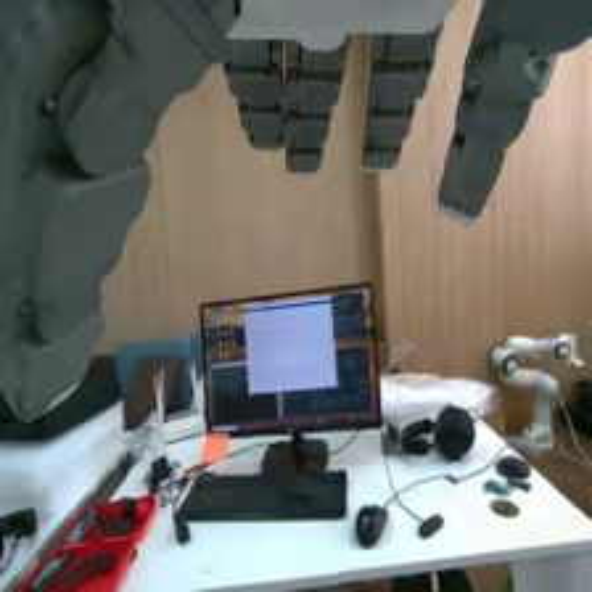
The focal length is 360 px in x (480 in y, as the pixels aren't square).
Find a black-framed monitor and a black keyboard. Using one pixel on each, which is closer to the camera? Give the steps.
Black-framed monitor: at (292, 358), depth ≈ 109.0 cm
Black keyboard: at (265, 495), depth ≈ 94.9 cm
Comparison: 94.9 < 109.0
Closer to the camera: black keyboard
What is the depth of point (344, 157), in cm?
268.0
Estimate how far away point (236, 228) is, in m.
2.698
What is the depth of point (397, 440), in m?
1.112
